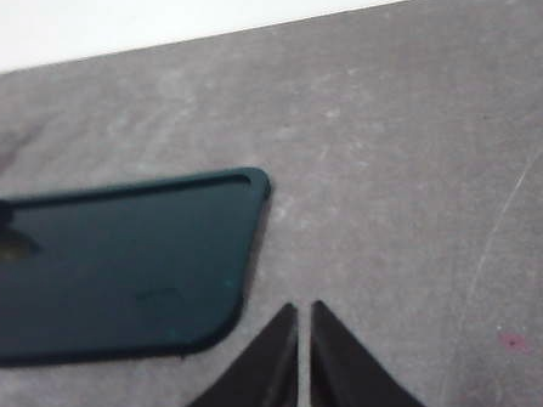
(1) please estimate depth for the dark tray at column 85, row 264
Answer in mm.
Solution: Somewhere near 367 millimeters.
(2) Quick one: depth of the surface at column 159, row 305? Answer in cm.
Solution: Close to 31.4 centimeters.
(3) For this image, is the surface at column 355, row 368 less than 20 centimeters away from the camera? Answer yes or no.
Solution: yes
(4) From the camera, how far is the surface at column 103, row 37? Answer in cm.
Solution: It's roughly 75.1 centimeters from the lens.
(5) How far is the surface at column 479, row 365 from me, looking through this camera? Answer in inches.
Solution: I'd estimate 9.3 inches.
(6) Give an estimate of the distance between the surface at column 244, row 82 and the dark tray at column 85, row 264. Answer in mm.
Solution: Estimated: 279 millimeters.
